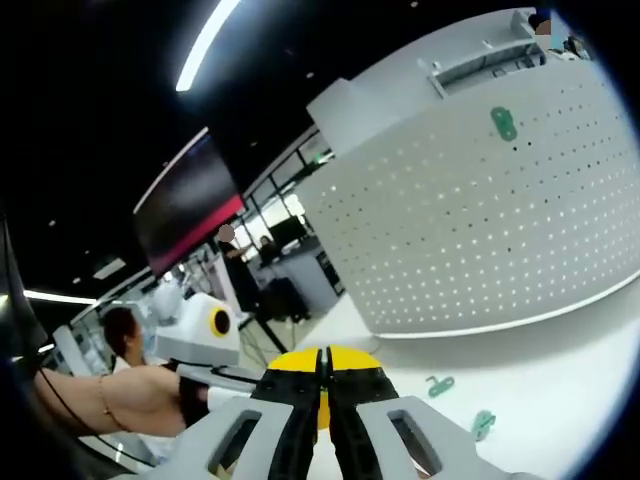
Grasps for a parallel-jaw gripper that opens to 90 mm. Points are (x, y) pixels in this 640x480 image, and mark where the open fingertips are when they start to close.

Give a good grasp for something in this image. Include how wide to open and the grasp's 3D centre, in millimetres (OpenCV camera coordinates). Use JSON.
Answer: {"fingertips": [[417, 401], [464, 373]], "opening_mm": 85, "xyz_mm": [179, 214, 231]}

